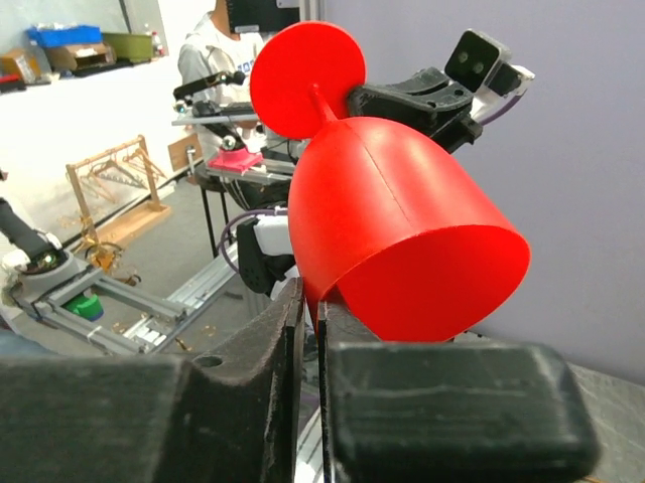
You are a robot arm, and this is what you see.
How far off is the surface at (x=146, y=251) from whoever took this picture, in m? No need to be exact.

2.48m

distance from camera to the surface at (x=134, y=27), in m? No need to be exact.

3.02m

What's the 3D distance the surface at (x=146, y=251) to the surface at (x=197, y=255), in m? No need to be exact.

0.34m

Is the surface at (x=197, y=255) less than 5m from the camera?

yes

Is the camera more than 0.3m away from the surface at (x=549, y=33)?

yes

Give the 3D distance separating the surface at (x=521, y=54) and the surface at (x=134, y=27). Answer in m. No need to be exact.

3.32m

is the surface at (x=578, y=158) more distant from the lens than the surface at (x=425, y=257)

yes

Compute the depth of the surface at (x=521, y=54) in camera coordinates. Answer in m. No need to be exact.

0.57m

